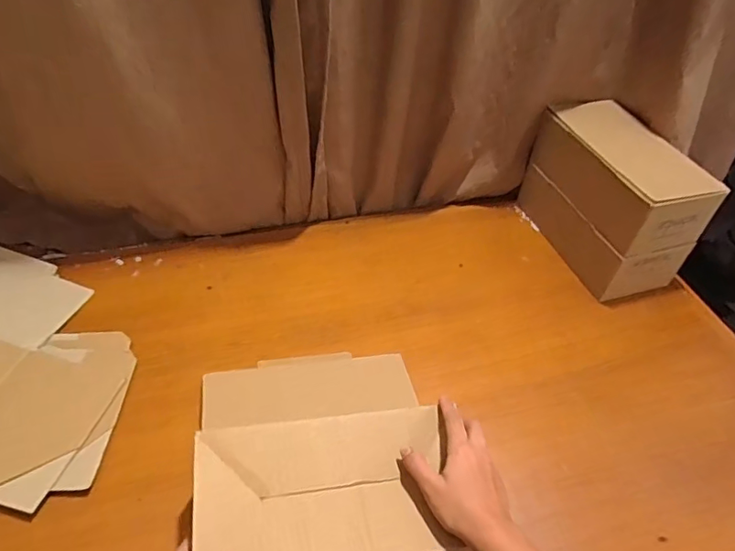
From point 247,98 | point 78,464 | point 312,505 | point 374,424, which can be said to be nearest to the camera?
point 312,505

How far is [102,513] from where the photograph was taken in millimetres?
560

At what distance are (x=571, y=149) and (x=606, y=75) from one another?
13.4cm

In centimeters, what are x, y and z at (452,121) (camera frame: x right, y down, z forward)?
(13.6, -24.7, 82.7)

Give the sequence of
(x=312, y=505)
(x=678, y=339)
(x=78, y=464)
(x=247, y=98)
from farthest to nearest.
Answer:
(x=678, y=339) > (x=247, y=98) > (x=78, y=464) > (x=312, y=505)

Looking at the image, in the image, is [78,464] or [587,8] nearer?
[78,464]

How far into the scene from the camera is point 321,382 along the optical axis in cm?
68.1

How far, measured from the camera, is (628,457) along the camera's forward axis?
2.104ft

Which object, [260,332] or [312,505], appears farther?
[260,332]

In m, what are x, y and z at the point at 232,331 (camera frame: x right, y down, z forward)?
(-0.194, 0.081, 0.744)

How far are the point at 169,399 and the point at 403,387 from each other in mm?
300

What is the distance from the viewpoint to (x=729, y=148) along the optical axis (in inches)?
32.72

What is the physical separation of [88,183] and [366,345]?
44.4 centimetres

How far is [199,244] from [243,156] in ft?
0.66

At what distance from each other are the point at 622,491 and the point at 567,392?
14.0 cm

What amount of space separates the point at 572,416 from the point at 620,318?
0.657 feet

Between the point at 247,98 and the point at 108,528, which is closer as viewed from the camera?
the point at 108,528

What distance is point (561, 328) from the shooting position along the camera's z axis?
788mm

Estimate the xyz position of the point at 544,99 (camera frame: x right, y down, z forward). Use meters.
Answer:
(0.283, -0.282, 0.827)

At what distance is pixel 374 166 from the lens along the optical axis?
871mm

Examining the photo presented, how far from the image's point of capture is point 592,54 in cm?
77.9

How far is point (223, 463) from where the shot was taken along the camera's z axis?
481 mm

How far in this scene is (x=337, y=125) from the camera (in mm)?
780
